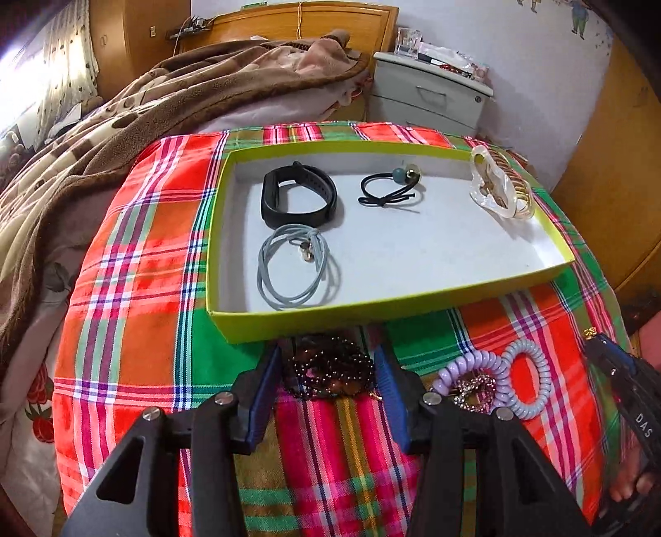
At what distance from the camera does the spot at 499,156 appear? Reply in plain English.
The spot at 499,156 is at a depth of 7.3 inches.

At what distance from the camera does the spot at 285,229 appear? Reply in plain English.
The spot at 285,229 is at a depth of 6.3 inches.

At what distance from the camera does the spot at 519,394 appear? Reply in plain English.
The spot at 519,394 is at a depth of 4.5 inches.

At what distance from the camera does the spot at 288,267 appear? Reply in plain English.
The spot at 288,267 is at a depth of 5.9 inches.

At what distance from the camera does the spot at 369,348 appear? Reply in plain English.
The spot at 369,348 is at a depth of 5.1 inches.

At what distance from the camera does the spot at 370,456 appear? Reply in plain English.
The spot at 370,456 is at a depth of 3.9 inches.

